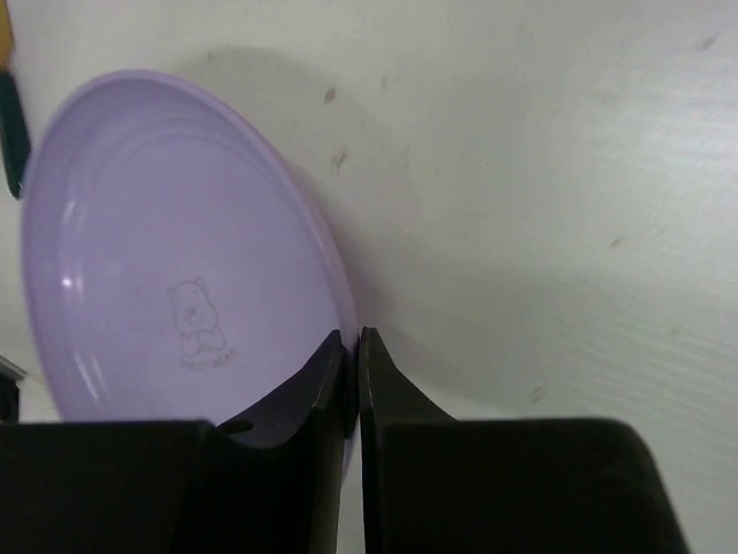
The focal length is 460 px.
pixel (170, 409) range from camera = 21.8 cm
pixel (671, 21) distance from pixel (256, 304) = 17.8 cm
depth at pixel (256, 304) = 20.0 cm
pixel (671, 21) distance from lens = 13.6 cm
true distance pixel (497, 345) to pixel (699, 208) = 7.7 cm
pixel (367, 238) depth value = 18.6 cm
Distance (pixel (170, 409), pixel (318, 304)) = 9.5 cm
